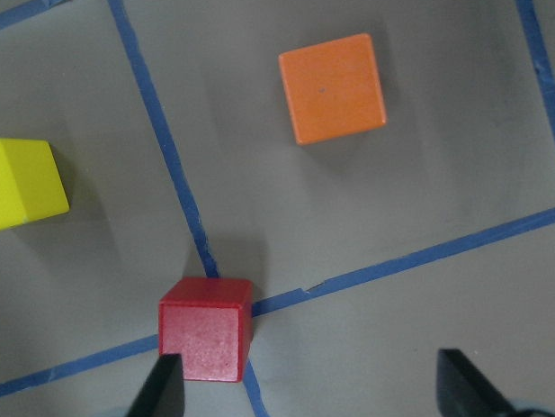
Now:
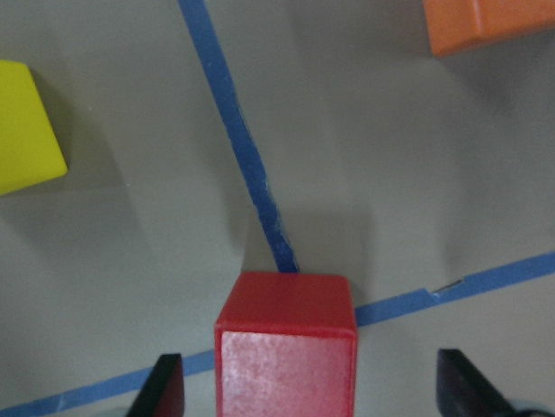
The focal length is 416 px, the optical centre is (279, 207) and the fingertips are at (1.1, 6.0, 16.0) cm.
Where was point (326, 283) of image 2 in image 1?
[236, 283]
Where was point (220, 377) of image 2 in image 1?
[162, 335]
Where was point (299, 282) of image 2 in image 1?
[219, 282]
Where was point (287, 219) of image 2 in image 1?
[212, 242]
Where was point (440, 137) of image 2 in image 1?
[305, 192]
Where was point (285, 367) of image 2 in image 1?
[200, 327]
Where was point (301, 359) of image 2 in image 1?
[210, 322]
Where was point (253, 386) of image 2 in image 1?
[181, 340]
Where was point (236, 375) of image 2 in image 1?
[171, 333]
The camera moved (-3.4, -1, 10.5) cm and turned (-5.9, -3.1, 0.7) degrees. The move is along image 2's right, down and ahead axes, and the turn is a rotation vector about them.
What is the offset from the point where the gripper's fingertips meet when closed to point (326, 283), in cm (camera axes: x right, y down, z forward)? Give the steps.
Same point in image 1: (236, 283)
Lens distortion: small
Without the rotation = (236, 283) rotated by (5.9, 3.1, -0.7) degrees = (260, 240)
Disparity in x = 260 - 326 = -66 px
Pixels from centre = 260 - 279 = -19 px
Depth = (focal length * move right - pixels from centre * move ahead) / disparity = (416 * (-3.4) - (-19) * 10.5) / (-66) = (-1414.4 - (-199.5)) / (-66) = -1214.9 / (-66) = 18.4 cm
Right of the camera = (x - centre x) * depth / focal length = (326 - 279) * 18.4 / 416 = 2.1 cm
Down from the camera = (y - centre y) * depth / focal length = (283 - 207) * 18.4 / 416 = 3.4 cm
Offset = (right, down, depth) - fingertips = (2.1, 3.4, 18.4) - (1.1, 6.0, 16.0) = (1.0, -2.6, 2.4) cm
Between the fingers? no
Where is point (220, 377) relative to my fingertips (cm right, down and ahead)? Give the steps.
Same point in image 1: (162, 335)
Lens distortion: small
Without the rotation = (162, 335) rotated by (5.9, 3.1, -0.7) degrees = (190, 289)
Disparity in y = 289 - 377 = -88 px
Pixels from centre = 289 - 207 = 82 px
Depth = (focal length * move down - pixels from centre * move ahead) / disparity = (416 * (-1) - 82 * 10.5) / (-88) = (-416 - 861) / (-88) = -1277 / (-88) = 14.5 cm
Right of the camera = (x - centre x) * depth / focal length = (220 - 279) * 14.5 / 416 = -2.1 cm
Down from the camera = (y - centre y) * depth / focal length = (377 - 207) * 14.5 / 416 = 5.9 cm
Offset = (right, down, depth) - fingertips = (-2.1, 5.9, 14.5) - (1.1, 6.0, 16.0) = (-3.2, -0.1, -1.5) cm
Between the fingers? maybe
